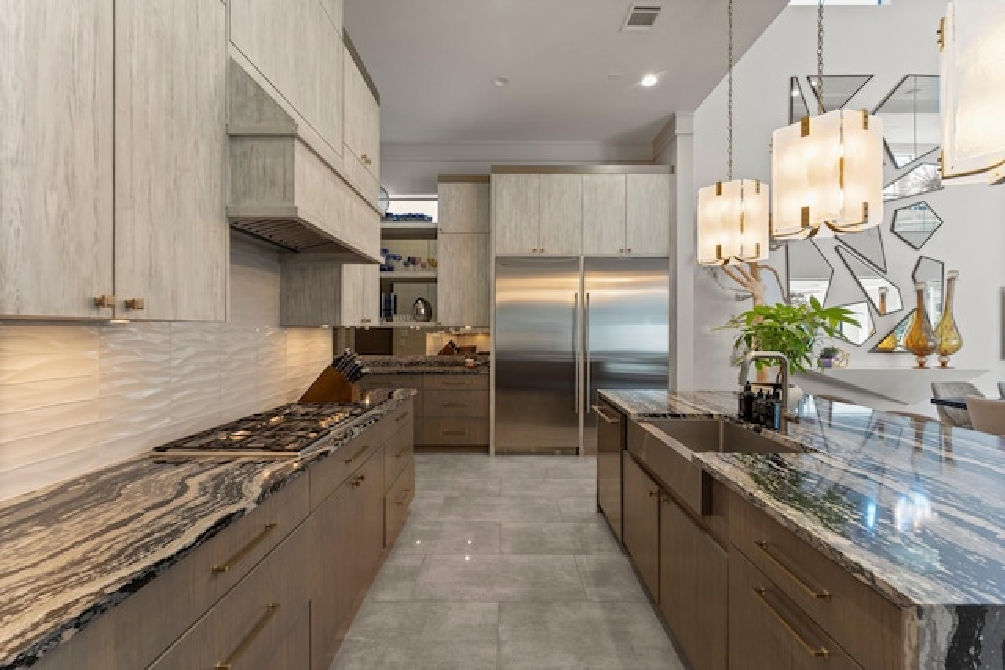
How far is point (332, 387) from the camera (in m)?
2.62
